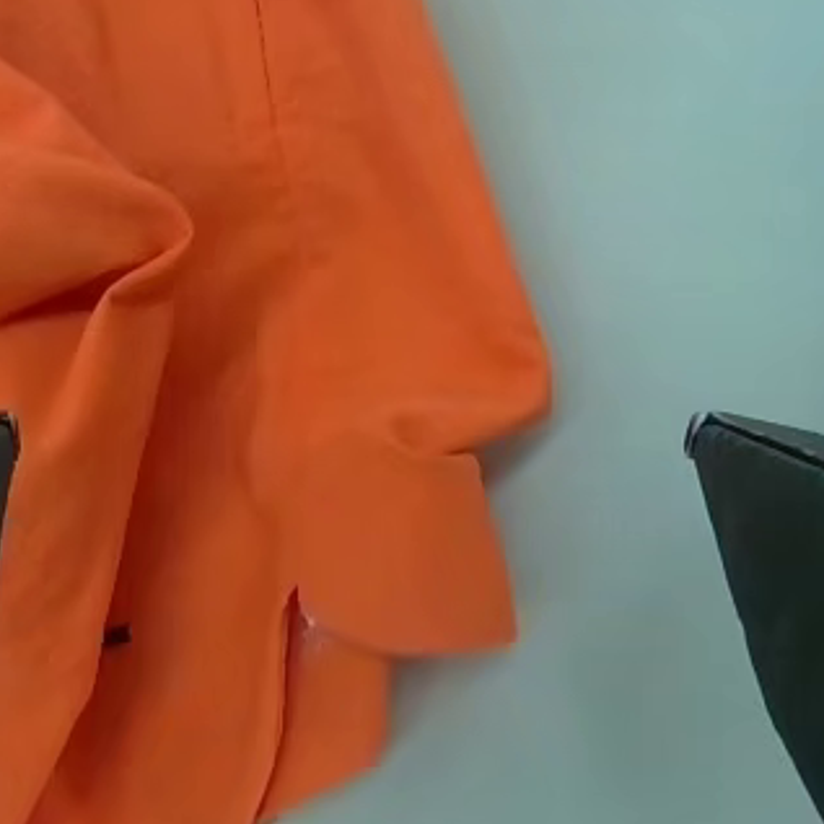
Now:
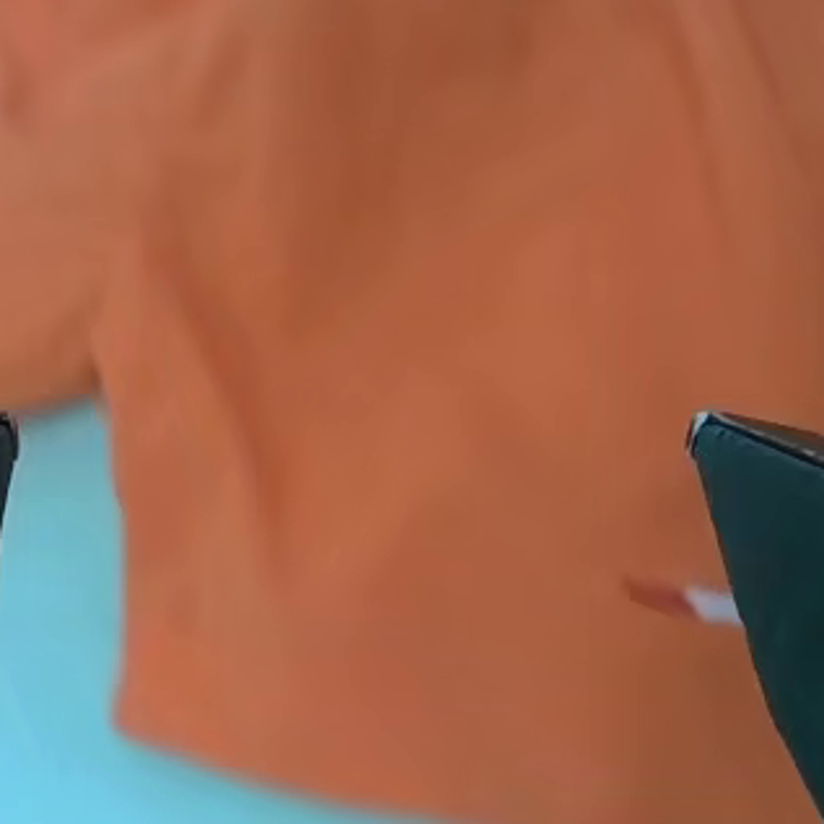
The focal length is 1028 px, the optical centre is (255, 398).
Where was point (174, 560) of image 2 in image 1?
out of view
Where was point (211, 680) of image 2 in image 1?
out of view
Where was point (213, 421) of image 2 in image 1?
out of view
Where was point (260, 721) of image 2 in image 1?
out of view
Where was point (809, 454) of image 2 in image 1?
on the gripper
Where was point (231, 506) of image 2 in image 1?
out of view
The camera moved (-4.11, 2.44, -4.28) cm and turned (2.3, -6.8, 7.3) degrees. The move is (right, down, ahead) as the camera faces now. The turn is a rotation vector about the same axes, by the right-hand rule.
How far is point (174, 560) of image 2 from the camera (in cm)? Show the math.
Match in image 1: out of view, so can't triangulate
Estimated depth ≈ 24.0 cm
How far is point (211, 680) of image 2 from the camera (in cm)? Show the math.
Match in image 1: out of view, so can't triangulate
Estimated depth ≈ 22.9 cm
